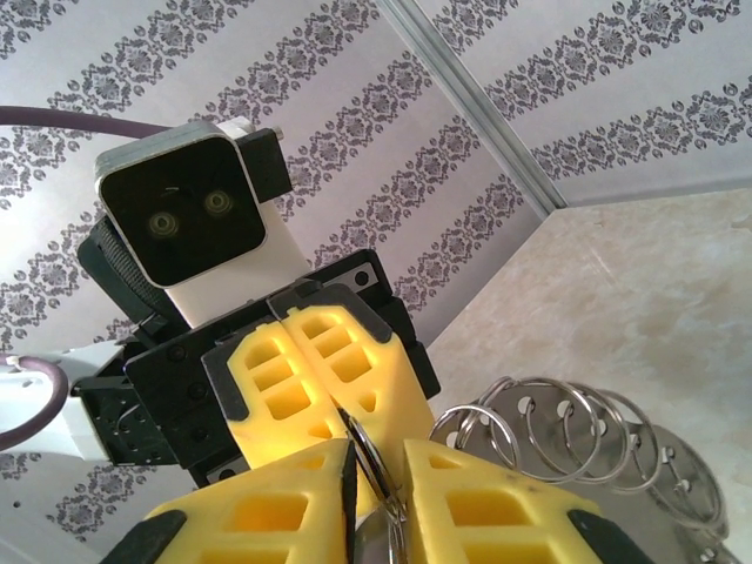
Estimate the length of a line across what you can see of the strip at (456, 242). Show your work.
True size ≈ 6.7 cm
Edges: (445, 231), (471, 257)
Apparent size = √((471 − 445)² + (257 − 231)²) = 37 px
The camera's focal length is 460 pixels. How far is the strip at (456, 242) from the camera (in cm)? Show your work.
Depth = focal length × true size ÷ apparent size = 460 × 6.7 ÷ 37 = 83.3 cm
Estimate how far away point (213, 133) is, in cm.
14.1
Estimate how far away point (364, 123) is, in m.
0.756
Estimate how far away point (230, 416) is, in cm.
11.7
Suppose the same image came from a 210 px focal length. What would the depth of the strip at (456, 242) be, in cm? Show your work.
Depth = focal length × true size ÷ apparent size = 210 × 6.7 ÷ 37 = 38.0 cm
